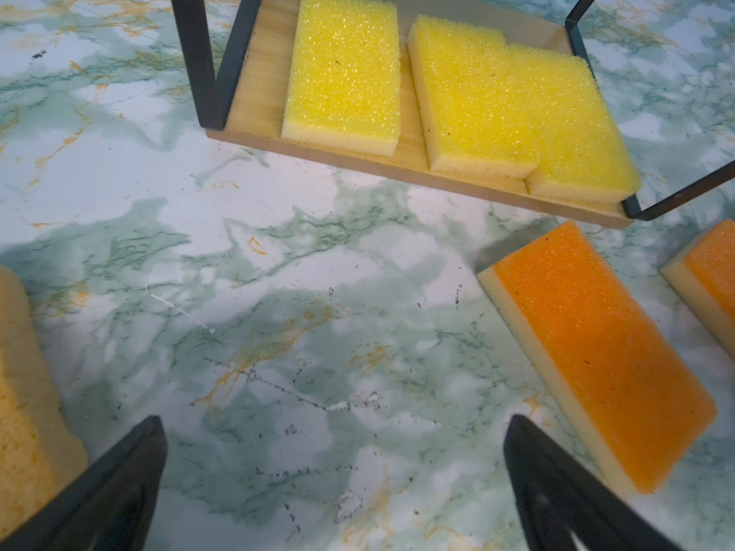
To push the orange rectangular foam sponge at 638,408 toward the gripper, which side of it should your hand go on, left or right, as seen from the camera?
right
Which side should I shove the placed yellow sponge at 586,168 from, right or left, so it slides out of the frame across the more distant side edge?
right
